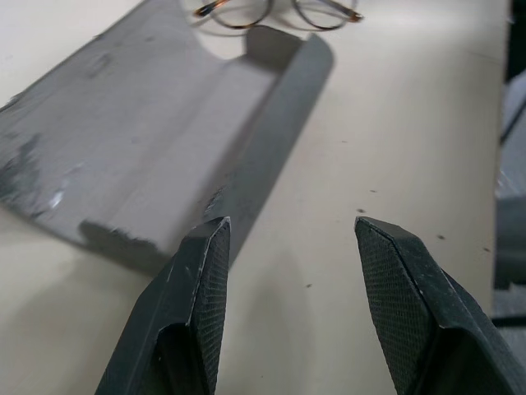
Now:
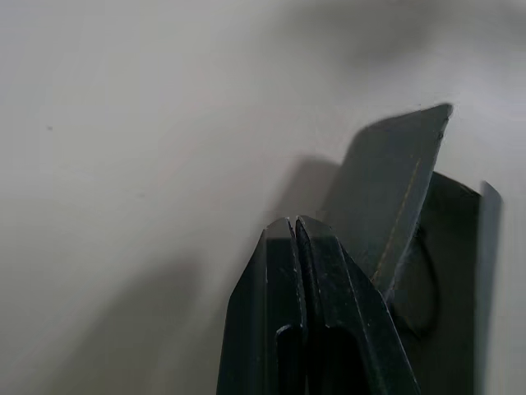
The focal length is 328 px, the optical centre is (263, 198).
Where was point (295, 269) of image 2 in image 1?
on the gripper
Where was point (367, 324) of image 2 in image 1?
on the gripper
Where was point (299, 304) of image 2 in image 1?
on the gripper
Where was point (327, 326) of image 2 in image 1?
on the gripper
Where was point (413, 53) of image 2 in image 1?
out of view
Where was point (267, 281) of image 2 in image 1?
on the gripper
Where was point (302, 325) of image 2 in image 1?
on the gripper
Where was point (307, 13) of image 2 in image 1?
out of view
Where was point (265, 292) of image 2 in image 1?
on the gripper
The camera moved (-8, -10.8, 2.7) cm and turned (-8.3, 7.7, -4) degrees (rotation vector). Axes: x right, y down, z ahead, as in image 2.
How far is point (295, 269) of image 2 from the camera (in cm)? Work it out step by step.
In image 1: it moves with the camera, so can't triangulate
Depth by eye: about 6.8 cm
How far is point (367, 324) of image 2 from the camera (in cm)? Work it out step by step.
In image 1: it moves with the camera, so can't triangulate
Depth by eye: about 5.9 cm
